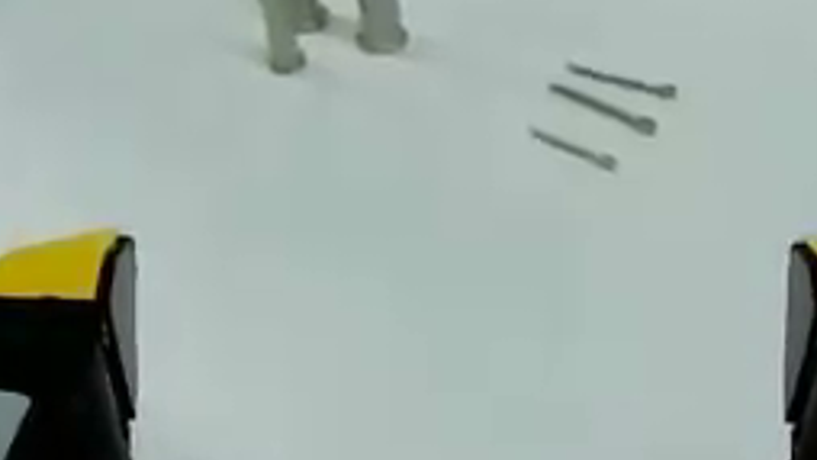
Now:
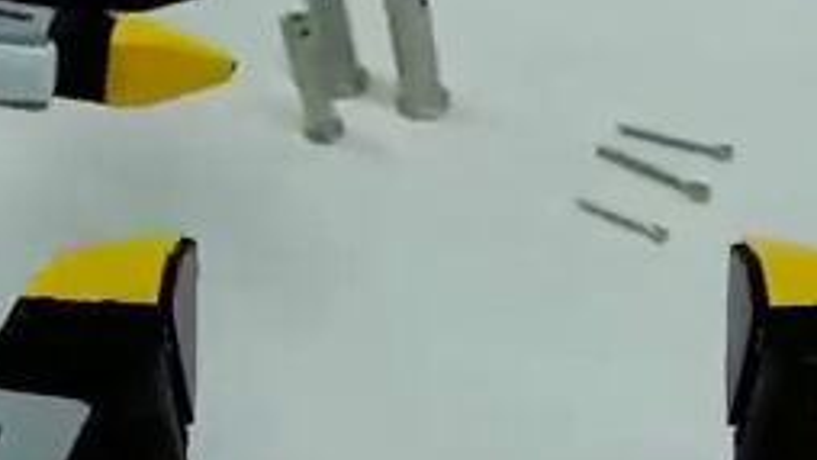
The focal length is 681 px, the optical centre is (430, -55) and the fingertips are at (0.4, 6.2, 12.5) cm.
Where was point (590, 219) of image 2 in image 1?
[542, 148]
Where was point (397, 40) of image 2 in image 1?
out of view
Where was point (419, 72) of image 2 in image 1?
[381, 9]
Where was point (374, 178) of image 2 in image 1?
[336, 106]
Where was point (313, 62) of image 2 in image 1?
out of view
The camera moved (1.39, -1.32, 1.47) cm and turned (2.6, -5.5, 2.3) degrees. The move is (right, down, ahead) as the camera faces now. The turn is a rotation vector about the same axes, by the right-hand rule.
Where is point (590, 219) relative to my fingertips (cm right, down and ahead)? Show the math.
Match in image 1: (542, 148)
Lens distortion: too large to triangulate
Depth by eye ≈ 23.9 cm
Right of the camera ≈ 6.1 cm
Down from the camera ≈ 10.4 cm
From the fingertips = (right, down, depth) - fingertips = (6.1, 10.4, 23.9) - (0.4, 6.2, 12.5) = (5.7, 4.2, 11.4) cm
Between the fingers? no
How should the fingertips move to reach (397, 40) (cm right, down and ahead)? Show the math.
Match in image 1: out of view, so can't triangulate
Depth by eye ≈ 29.6 cm
Right of the camera = (x - centre x) · depth / focal length = (397 - 430) · 29.6 / 681 = -1.4 cm
Down from the camera = (y - centre y) · depth / focal length = (40 - (-55)) · 29.6 / 681 = 4.1 cm
From the fingertips = (right, down, depth) - fingertips = (-1.4, 4.1, 29.6) - (0.4, 6.2, 12.5) = (-1.8, -2.1, 17.1) cm
Between the fingers? no
